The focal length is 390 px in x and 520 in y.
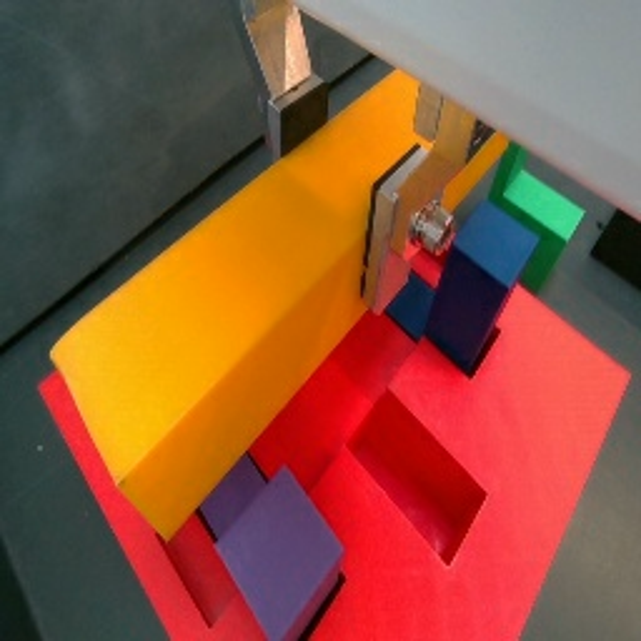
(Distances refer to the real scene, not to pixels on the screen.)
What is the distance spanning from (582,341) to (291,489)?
7.33 inches

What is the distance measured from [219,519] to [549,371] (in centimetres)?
18.3

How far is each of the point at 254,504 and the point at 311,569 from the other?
0.024m

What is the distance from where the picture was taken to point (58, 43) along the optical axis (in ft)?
0.930

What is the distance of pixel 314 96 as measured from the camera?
0.431 ft

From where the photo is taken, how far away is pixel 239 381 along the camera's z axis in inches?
3.93

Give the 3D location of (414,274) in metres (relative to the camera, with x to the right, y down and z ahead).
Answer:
(0.065, -0.024, 0.252)

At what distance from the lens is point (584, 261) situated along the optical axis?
315 mm

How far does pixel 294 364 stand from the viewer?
11.9cm

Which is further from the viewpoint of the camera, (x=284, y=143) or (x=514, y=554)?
(x=514, y=554)

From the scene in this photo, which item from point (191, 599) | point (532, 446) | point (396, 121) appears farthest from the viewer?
point (532, 446)

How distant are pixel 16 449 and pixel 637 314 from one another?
0.442 metres

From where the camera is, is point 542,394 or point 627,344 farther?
point 627,344

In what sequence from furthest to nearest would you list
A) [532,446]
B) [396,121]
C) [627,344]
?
[627,344]
[532,446]
[396,121]

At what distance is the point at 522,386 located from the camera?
0.208 meters

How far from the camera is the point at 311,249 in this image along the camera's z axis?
0.370 ft

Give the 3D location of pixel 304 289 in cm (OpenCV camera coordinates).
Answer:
(-0.2, -0.7, 10.6)

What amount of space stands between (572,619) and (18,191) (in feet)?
1.317

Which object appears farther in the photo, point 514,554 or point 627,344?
point 627,344

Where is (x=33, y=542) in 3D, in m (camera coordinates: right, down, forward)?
(-0.162, 0.095, 0.226)

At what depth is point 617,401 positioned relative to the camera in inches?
8.04

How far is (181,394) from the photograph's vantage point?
0.298ft

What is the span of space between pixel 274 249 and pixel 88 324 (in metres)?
0.051
